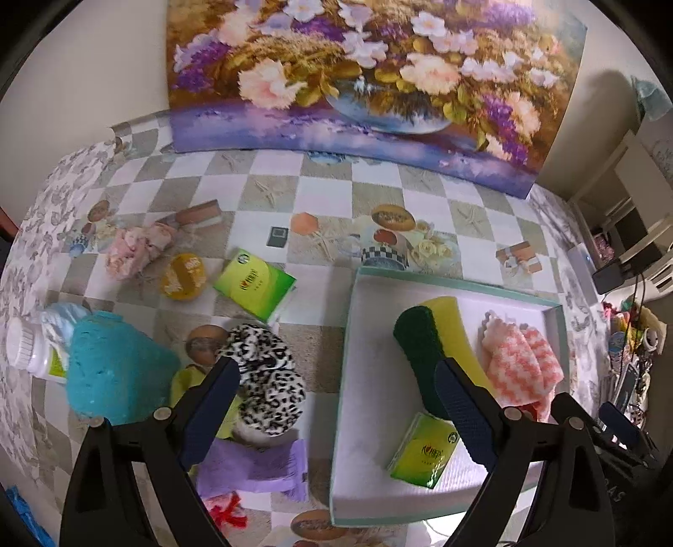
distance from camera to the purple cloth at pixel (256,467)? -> 0.162m
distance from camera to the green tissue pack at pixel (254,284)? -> 0.221m
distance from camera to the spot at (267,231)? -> 0.270m
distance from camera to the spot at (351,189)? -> 0.305m
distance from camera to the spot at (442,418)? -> 0.187m
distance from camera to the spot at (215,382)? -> 0.086m
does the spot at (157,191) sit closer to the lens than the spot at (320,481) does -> nope
